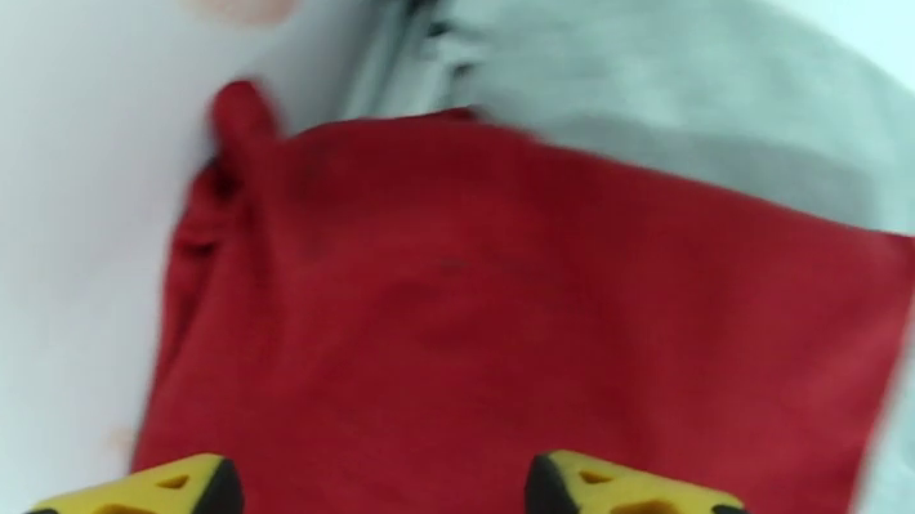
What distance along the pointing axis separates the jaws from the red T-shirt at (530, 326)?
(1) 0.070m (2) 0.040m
(1)
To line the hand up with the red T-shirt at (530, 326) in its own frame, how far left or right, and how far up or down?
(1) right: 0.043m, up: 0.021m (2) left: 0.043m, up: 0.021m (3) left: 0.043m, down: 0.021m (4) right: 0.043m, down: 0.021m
(4)
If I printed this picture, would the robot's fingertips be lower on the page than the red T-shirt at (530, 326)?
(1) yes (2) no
(1)
